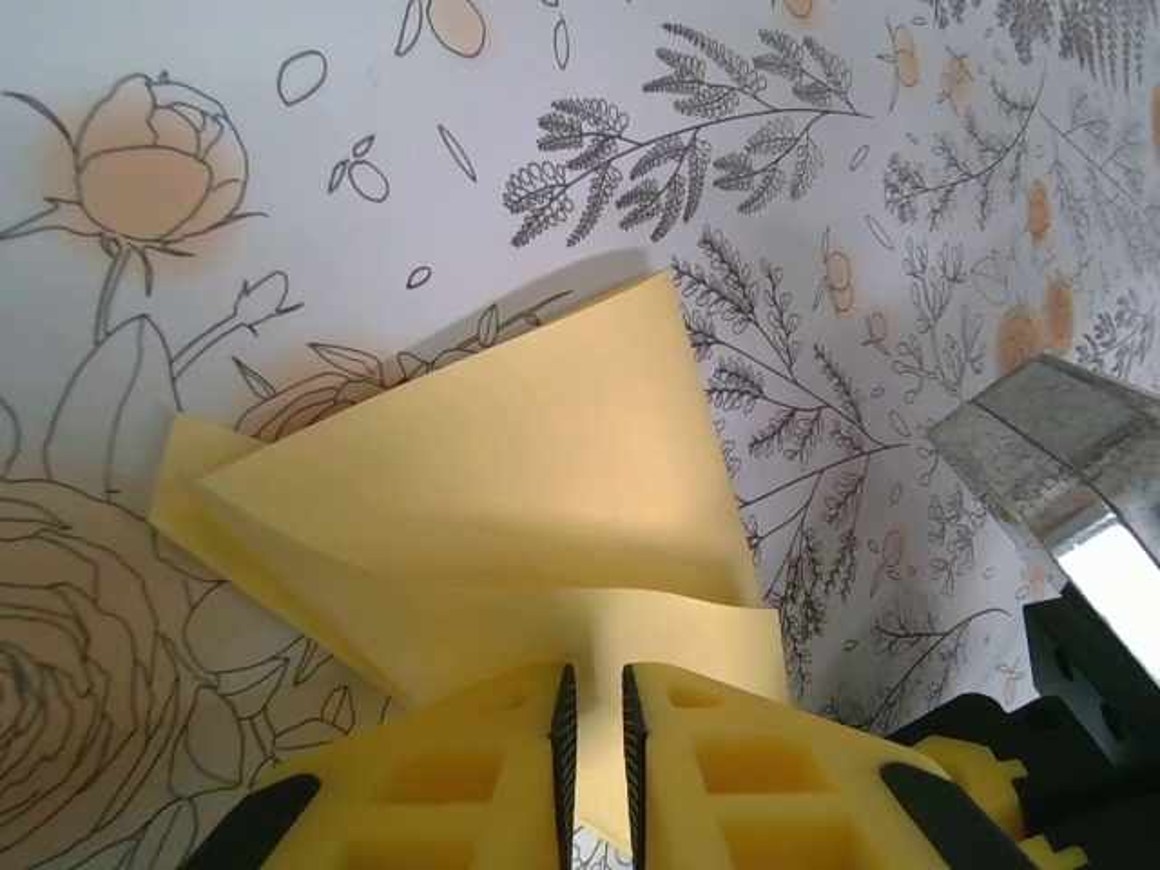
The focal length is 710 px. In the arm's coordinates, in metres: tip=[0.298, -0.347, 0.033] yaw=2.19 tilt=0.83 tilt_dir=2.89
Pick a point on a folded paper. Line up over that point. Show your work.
Folded paper: at (492, 472)
Where the gripper would land: (528, 668)
Offset right in the picture ≈ -0.009 m
Offset up in the picture ≈ 0.029 m
Picture right, in the arm's axes = (cos(yaw), sin(yaw)) = (cos(2.19), sin(2.19)) = (-0.580, 0.814)
Picture up, in the arm's axes = (-sin(yaw), cos(yaw)) = (-0.814, -0.580)
Move = offset right * picture right + offset up * picture up = -0.009 * (-0.580, 0.814) + 0.029 * (-0.814, -0.580) = (-0.018, -0.024) m
New position = tip + move = (0.298, -0.347) + (-0.018, -0.024) = (0.280, -0.371) m
Distance to move = sqrt((-0.018)^2 + (-0.024)^2) = 0.030 m
Lined up already (within 0.02 m)? 0.030 >= 0.02, so no
